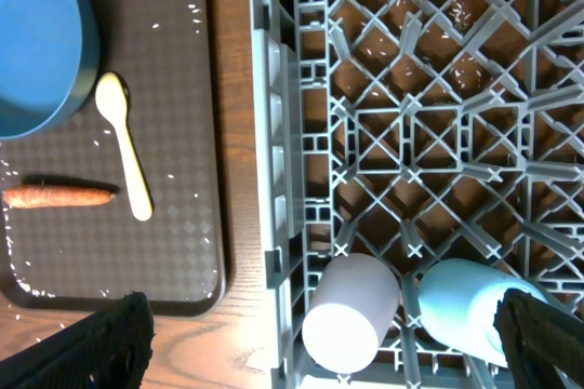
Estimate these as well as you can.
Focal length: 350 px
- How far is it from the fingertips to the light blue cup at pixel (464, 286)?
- Around 0.191 m, I'd say.
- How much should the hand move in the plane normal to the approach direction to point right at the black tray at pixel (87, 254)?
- It's 0.271 m left and 0.163 m down in the gripper's frame.
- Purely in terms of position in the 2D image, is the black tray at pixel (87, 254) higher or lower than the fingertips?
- The black tray at pixel (87, 254) is higher in the 2D image.
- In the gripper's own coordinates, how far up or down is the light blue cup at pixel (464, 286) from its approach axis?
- The gripper should go 0.094 m down.
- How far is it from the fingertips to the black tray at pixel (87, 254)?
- Around 0.412 m, I'd say.
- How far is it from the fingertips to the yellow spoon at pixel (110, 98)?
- Around 0.373 m, I'd say.
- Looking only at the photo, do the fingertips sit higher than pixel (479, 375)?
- Yes.
